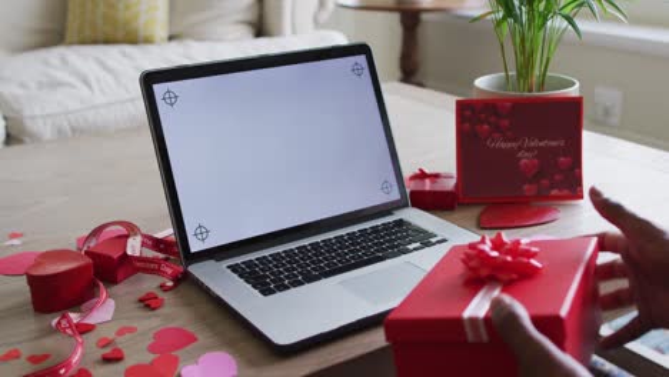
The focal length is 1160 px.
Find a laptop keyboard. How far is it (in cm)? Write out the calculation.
Pixel: (333, 257)
Endpoints: (239, 277), (442, 237)
Size in the image = √((442 − 239)² + (277 − 237)²) = 207 px
Physical size ≈ 25.2 cm
Depth = focal length × physical size / size in the image = 1160 × 25.2 / 207 = 141.2 cm
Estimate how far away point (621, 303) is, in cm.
132.3
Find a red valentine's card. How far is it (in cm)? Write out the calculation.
Pixel: (519, 149)
Endpoints: (458, 153), (581, 144)
Size in the image = √((581 − 458)² + (153 − 144)²) = 123 px
Physical size ≈ 17.0 cm
Depth = focal length × physical size / size in the image = 1160 × 17.0 / 123 = 160.3 cm
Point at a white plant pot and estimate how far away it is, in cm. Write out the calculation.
Pixel: (501, 92)
Endpoints: (473, 87), (579, 86)
Size in the image = √((579 − 473)² + (87 − 86)²) = 106 px
Physical size ≈ 16.2 cm
Depth = focal length × physical size / size in the image = 1160 × 16.2 / 106 = 177.3 cm
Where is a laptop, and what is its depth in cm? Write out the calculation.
Pixel: (292, 190)
Endpoints: (200, 64), (380, 319)
Size in the image = √((380 − 200)² + (319 − 64)²) = 312 px
Physical size ≈ 39.2 cm
Depth = focal length × physical size / size in the image = 1160 × 39.2 / 312 = 145.7 cm
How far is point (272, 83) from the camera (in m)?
1.515
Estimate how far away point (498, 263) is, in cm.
120.2
